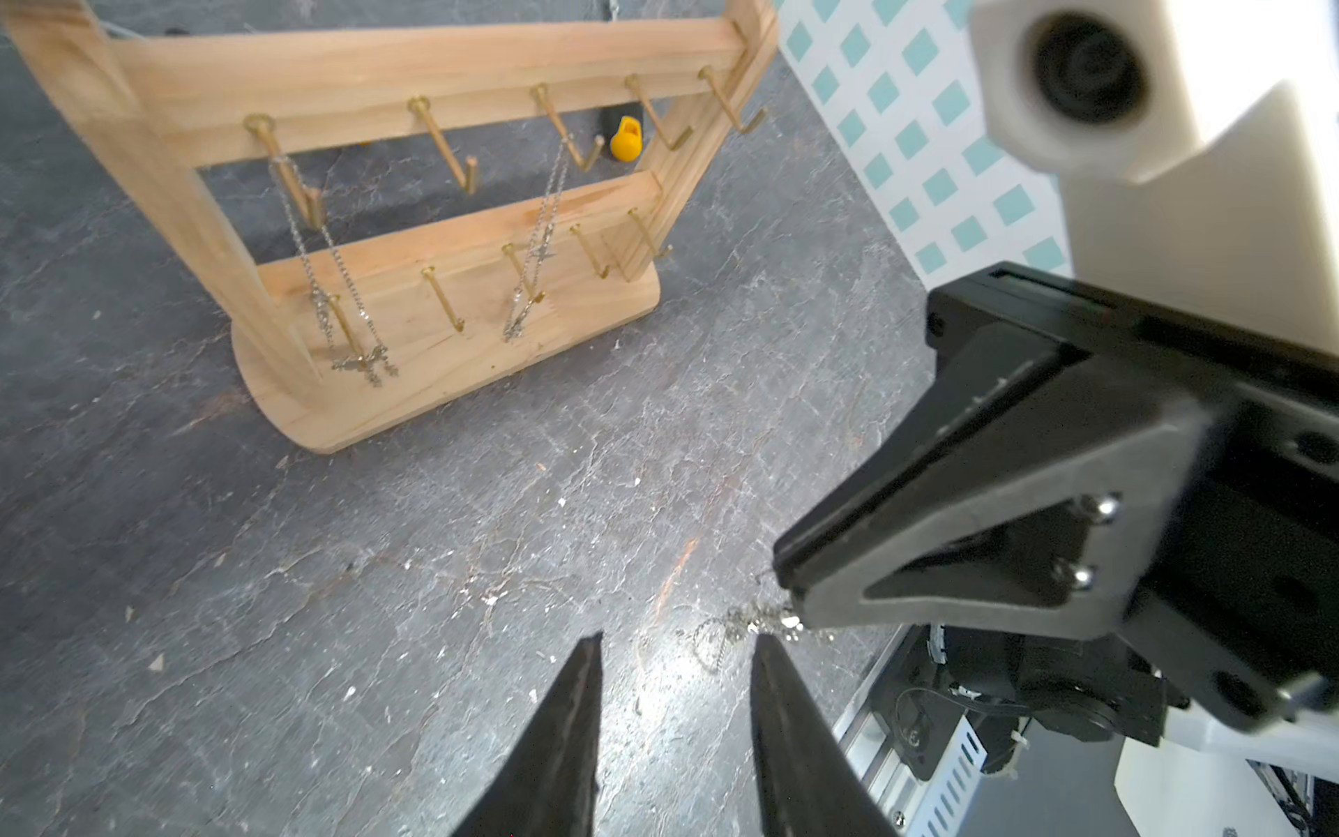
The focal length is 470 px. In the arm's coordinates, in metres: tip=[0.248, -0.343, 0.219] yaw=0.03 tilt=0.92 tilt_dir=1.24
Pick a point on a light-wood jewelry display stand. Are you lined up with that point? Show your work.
Light-wood jewelry display stand: at (155, 100)
Going straight down, the gripper lands at: (526, 623)
Offset right in the picture: about -0.118 m
Offset up in the picture: about 0.108 m
Picture right, in the arm's axes = (cos(yaw), sin(yaw)) = (cos(0.03), sin(0.03)) = (1.000, 0.030)
Picture up, in the arm's axes = (-sin(yaw), cos(yaw)) = (-0.030, 1.000)
Move = offset right * picture right + offset up * picture up = -0.118 * (1.000, 0.030) + 0.108 * (-0.030, 1.000) = (-0.121, 0.104) m
Target = tip + move = (0.248, -0.343) + (-0.121, 0.104) = (0.127, -0.239) m
Distance to move = sqrt((-0.121)^2 + 0.104^2) = 0.160 m
Lined up (within 0.02 m)? 0.160 >= 0.02, so no
